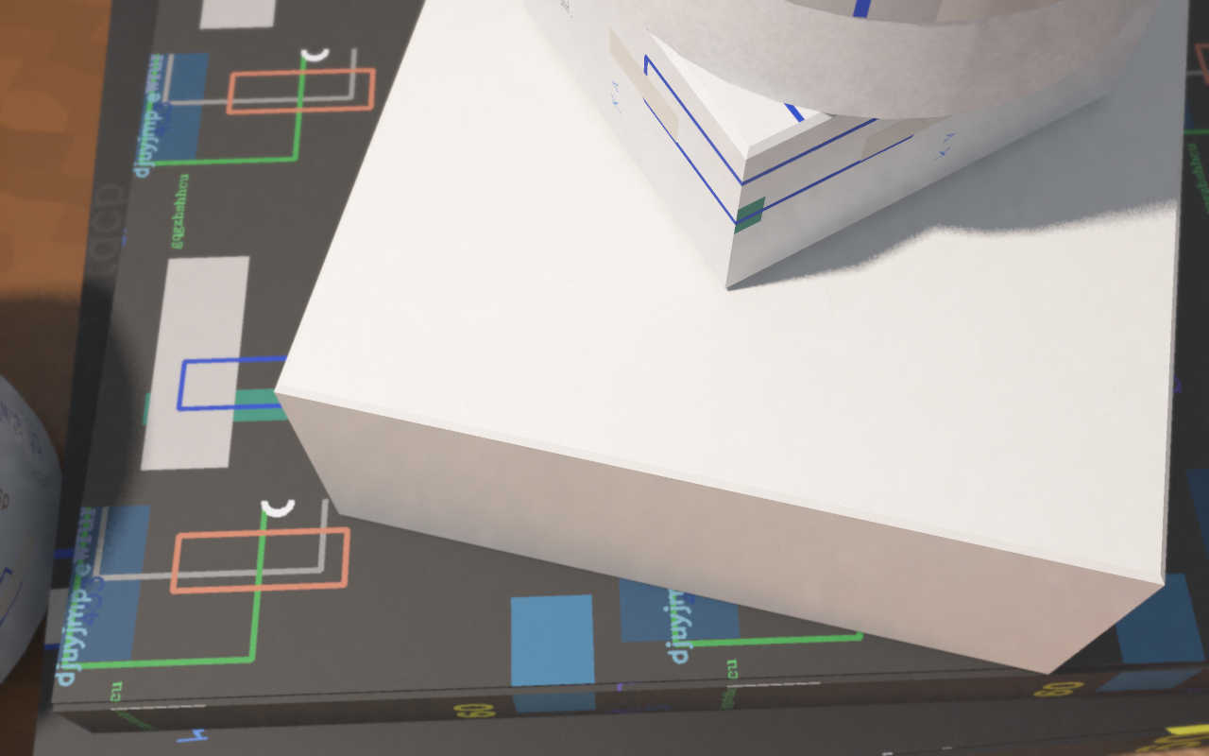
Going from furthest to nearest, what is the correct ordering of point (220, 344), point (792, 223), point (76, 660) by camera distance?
point (220, 344) > point (76, 660) > point (792, 223)

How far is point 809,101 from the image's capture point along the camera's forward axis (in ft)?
0.447

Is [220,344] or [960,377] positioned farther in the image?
[220,344]

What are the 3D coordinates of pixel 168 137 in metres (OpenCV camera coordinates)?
(-0.077, -0.042, 0.225)

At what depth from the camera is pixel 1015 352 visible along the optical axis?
0.156m

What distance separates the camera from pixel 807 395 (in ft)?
0.505

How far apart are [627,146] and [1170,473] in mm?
100

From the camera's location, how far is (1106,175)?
0.551ft

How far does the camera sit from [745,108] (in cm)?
13.7

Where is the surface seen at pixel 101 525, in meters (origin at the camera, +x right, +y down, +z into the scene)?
(-0.076, 0.022, 0.193)

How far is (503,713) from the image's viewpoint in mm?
194

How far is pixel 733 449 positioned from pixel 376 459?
48 millimetres

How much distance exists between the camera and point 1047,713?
0.646ft

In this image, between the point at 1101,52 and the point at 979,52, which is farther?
the point at 1101,52

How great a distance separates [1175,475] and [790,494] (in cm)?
8.2

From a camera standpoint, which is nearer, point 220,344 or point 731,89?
point 731,89

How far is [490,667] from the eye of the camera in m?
0.183

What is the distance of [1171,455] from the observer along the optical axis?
0.198 metres

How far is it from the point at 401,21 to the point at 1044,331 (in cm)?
13.5

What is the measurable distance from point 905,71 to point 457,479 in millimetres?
76

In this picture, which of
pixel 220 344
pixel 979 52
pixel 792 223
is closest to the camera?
pixel 979 52

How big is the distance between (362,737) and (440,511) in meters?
0.041

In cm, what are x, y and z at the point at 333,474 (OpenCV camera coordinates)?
(-3.7, 1.3, 17.7)
